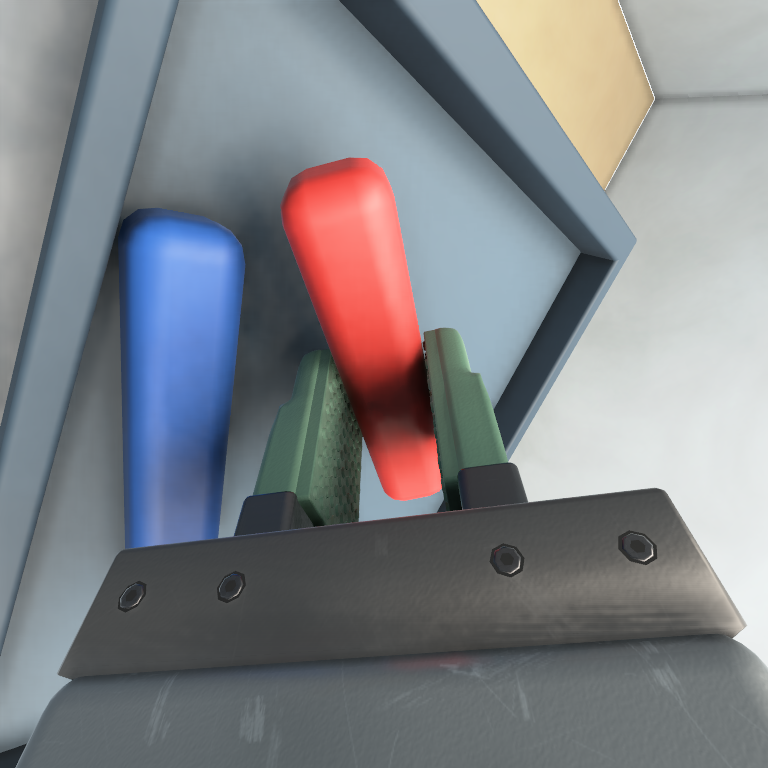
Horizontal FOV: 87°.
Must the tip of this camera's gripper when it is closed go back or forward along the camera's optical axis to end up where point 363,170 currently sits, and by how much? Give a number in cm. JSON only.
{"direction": "back", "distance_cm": 4.8}

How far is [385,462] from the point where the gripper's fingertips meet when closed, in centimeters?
2.8

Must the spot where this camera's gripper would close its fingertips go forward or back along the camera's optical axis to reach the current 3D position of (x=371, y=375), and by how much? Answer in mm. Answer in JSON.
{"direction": "back", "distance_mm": 20}

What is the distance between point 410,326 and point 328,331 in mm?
21

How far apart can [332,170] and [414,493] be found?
0.11 m

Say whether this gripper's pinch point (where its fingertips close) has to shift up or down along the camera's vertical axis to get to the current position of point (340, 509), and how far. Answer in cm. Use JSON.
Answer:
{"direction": "down", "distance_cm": 3.1}

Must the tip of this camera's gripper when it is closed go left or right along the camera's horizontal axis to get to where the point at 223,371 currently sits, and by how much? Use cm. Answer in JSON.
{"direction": "left", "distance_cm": 4.4}

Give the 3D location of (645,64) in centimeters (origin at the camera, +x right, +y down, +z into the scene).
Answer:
(95.7, -116.9, 146.3)

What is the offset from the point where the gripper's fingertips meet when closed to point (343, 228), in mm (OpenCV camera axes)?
(-10, -33, -47)

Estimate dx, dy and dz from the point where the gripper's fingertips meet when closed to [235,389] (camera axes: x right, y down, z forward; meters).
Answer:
(-0.053, 0.002, 0.006)

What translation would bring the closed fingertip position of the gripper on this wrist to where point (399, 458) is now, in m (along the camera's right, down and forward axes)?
(0.003, 0.025, 0.005)

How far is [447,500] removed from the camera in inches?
3.30

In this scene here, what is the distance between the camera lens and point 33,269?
11.2 centimetres

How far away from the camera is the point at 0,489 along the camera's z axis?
92mm

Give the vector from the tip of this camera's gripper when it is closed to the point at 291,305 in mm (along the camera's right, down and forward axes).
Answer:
(-33, -27, 4)

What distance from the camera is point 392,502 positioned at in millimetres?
226

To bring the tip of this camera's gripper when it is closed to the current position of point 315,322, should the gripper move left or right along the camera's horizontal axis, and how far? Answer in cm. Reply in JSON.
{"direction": "left", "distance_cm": 2.6}

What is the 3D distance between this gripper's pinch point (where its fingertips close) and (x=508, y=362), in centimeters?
12.1

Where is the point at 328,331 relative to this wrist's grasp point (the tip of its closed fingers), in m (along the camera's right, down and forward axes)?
(-0.016, -0.014, -0.028)

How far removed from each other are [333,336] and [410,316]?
0.02 m
